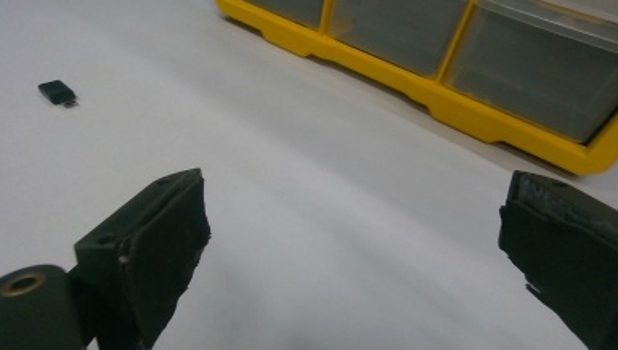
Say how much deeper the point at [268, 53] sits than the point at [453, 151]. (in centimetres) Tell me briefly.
Close to 7.6cm.

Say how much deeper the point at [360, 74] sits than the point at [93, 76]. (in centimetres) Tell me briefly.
Close to 7.0cm.

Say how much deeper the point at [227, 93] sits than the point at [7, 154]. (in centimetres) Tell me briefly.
Close to 8.0cm.

